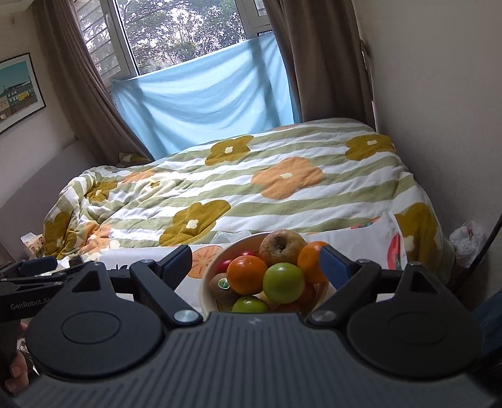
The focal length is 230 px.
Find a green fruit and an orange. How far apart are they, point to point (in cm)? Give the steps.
Green fruit: at (284, 282), depth ≈ 26.9 cm
Orange: at (246, 275), depth ≈ 30.0 cm
Difference across the image ≈ 4.8 cm
Depth difference = 30.0 - 26.9 = 3.1 cm
Distance = √(difference across the image² + depth difference²) = √(4.8² + 3.1²) = 5.7 cm
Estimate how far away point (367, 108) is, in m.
1.267
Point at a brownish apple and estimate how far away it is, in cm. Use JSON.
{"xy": [282, 244], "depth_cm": 34.1}
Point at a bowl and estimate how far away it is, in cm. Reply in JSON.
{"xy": [207, 291], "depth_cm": 34.6}
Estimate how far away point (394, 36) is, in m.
0.721
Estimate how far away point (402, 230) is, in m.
0.540
